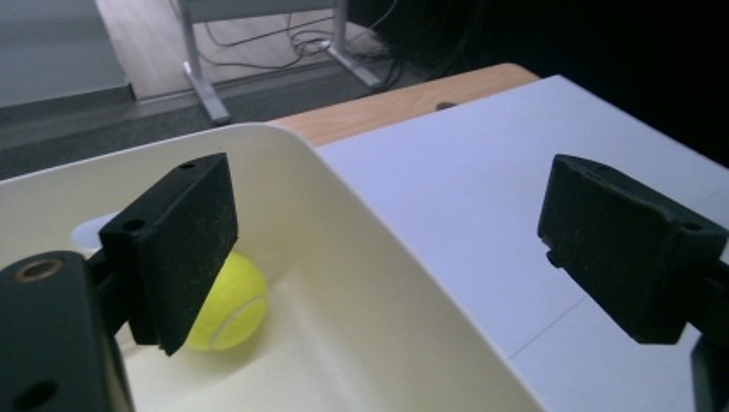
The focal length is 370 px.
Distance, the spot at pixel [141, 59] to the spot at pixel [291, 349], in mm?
Approximately 2059 millimetres
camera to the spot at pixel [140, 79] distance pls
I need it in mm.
Approximately 1709 millimetres
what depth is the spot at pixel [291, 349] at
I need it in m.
Approximately 0.280 metres
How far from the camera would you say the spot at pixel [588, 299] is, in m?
Approximately 0.342 metres
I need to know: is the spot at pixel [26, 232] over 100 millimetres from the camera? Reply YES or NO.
YES
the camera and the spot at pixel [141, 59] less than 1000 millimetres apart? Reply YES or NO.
NO
